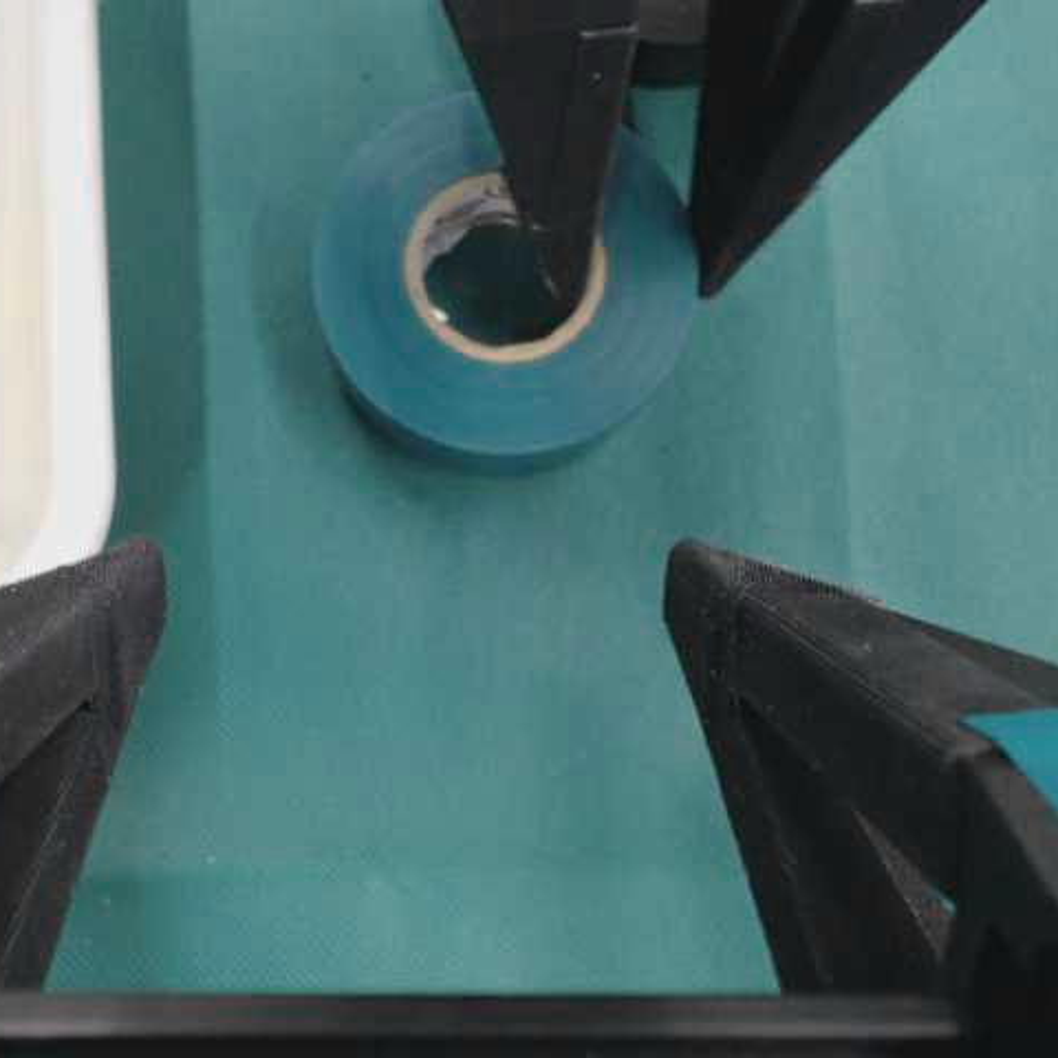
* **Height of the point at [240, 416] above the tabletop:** 0.0 in
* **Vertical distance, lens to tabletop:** 10.4 in
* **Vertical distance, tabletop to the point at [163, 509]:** 0.0 in
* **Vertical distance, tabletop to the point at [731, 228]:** 2.0 in
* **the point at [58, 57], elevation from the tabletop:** 1.6 in
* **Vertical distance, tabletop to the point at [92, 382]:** 1.6 in
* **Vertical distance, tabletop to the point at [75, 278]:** 1.5 in
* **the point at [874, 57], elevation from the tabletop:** 3.6 in
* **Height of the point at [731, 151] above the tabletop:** 2.2 in
